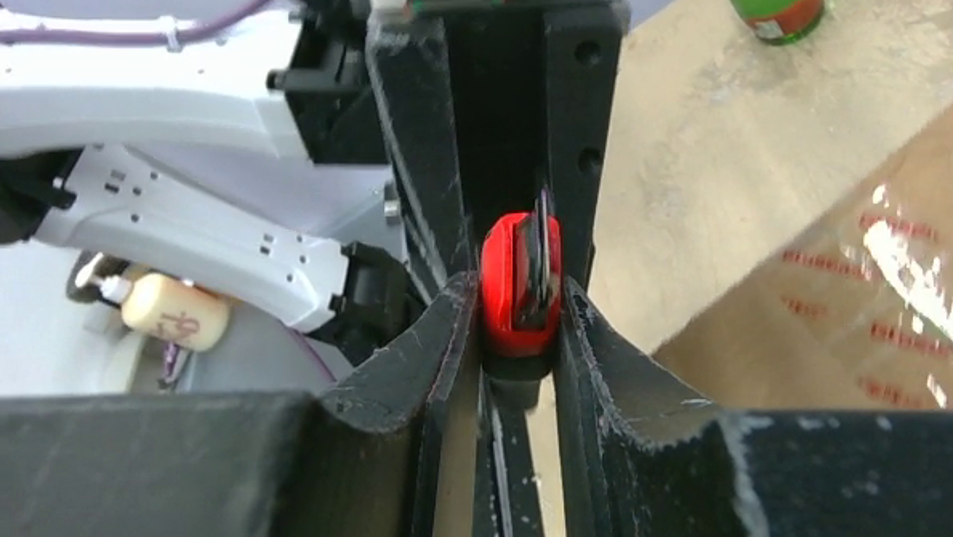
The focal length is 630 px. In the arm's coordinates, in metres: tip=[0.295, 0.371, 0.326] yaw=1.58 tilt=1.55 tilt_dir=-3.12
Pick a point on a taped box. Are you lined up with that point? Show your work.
Taped box: at (891, 306)
Going straight down, the gripper lands at: (849, 527)
Error right in the image ≈ 0.068 m
Error up in the image ≈ 0.027 m
Image right, in the arm's axes = (cos(yaw), sin(yaw)) = (cos(1.58), sin(1.58)) = (-0.009, 1.000)
Image up, in the arm's axes = (-sin(yaw), cos(yaw)) = (-1.000, -0.009)
Move = error right * image right + error up * image up = 0.068 * (-0.009, 1.000) + 0.027 * (-1.000, -0.009) = (-0.028, 0.068) m
Target = tip + move = (0.295, 0.371) + (-0.028, 0.068) = (0.267, 0.439) m
Length of the move = sqrt((-0.028)^2 + 0.068^2) = 0.074 m
Lined up (within 0.02 m)? 0.074 >= 0.02, so no
